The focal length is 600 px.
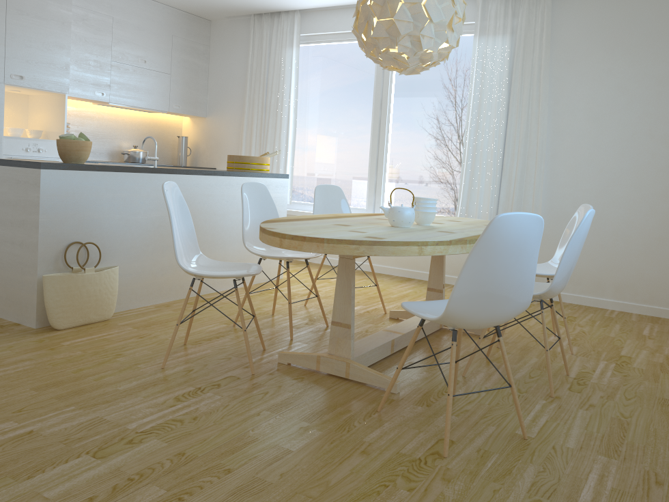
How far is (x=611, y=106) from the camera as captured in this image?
16.2 feet

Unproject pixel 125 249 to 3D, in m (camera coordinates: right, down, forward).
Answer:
(-1.37, -0.01, 3.96)

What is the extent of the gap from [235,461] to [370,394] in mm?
860

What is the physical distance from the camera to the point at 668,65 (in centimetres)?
470

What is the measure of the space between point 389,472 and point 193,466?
656mm

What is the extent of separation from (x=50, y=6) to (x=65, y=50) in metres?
0.38

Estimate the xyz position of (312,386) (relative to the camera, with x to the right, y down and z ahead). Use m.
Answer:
(-0.10, 0.63, 2.86)

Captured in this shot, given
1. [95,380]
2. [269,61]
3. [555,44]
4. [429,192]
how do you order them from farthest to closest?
[269,61], [429,192], [555,44], [95,380]

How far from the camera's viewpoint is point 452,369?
2.29 metres

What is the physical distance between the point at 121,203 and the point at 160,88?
3106mm

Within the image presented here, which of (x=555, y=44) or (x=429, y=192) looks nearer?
(x=555, y=44)

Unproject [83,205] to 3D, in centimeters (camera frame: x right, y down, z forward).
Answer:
(-151, -27, 364)

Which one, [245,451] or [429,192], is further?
[429,192]

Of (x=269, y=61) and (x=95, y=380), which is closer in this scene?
(x=95, y=380)

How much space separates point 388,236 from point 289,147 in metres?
4.04

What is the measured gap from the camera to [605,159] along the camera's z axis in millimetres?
5002

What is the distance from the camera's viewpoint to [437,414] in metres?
2.62

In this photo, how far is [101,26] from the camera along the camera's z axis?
19.1ft

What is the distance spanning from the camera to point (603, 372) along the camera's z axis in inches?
132

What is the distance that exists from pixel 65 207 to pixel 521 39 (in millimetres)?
3964

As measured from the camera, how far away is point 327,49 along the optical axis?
6391mm

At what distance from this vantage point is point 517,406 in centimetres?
243

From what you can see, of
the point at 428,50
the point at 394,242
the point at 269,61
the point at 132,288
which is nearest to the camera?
the point at 394,242
